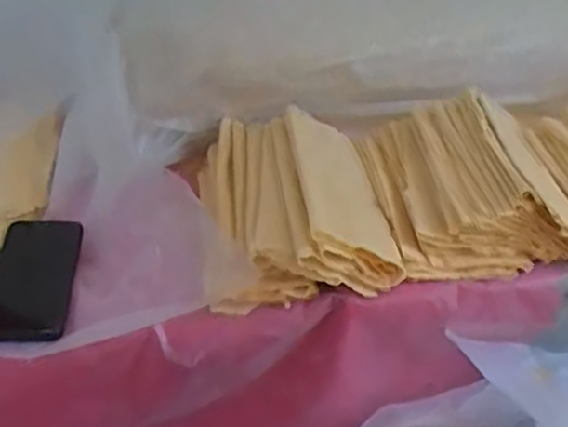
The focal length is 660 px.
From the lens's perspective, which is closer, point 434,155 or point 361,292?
point 361,292

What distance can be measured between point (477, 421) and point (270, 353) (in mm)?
255

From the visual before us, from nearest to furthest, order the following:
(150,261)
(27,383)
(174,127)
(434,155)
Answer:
(27,383) < (150,261) < (434,155) < (174,127)

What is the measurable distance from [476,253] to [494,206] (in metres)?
0.050

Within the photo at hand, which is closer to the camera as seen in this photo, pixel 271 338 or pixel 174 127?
pixel 271 338

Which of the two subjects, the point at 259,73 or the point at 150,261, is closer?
the point at 150,261

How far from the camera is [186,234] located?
26.08 inches

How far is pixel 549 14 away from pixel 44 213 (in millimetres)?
751

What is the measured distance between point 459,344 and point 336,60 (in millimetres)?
406

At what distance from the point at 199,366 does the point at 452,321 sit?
0.844ft

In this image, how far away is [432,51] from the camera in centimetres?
90.8

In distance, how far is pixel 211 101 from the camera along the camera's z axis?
892 millimetres

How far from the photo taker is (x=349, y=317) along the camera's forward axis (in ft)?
2.105

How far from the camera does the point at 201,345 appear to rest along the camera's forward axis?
0.634 m

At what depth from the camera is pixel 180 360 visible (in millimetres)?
633

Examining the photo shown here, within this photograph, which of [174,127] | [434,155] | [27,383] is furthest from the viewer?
[174,127]

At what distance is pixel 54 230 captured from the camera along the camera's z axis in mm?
756

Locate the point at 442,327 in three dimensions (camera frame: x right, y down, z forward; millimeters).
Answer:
(160, 116, 671)

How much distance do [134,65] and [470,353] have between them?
0.571m

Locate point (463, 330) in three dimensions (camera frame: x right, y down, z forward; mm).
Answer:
(186, 122, 687)

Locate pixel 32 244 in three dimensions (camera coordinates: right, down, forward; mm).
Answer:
(-293, 36, 775)

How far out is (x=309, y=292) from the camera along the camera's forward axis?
2.116 feet

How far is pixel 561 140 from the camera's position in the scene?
31.91 inches
